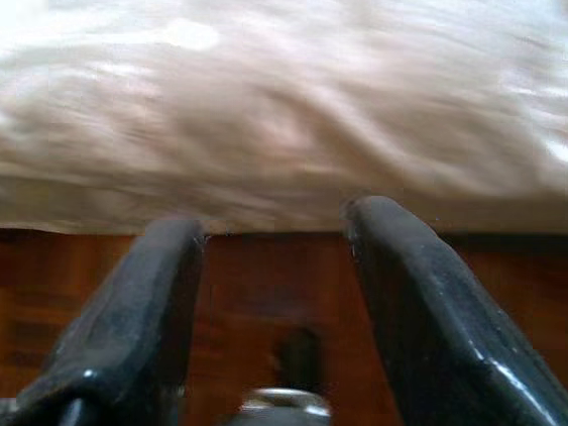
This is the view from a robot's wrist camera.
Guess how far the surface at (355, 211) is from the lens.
0.099 m

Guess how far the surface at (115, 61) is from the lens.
0.276 m

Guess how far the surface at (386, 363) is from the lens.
0.083 m

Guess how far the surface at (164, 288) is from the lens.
0.066 m

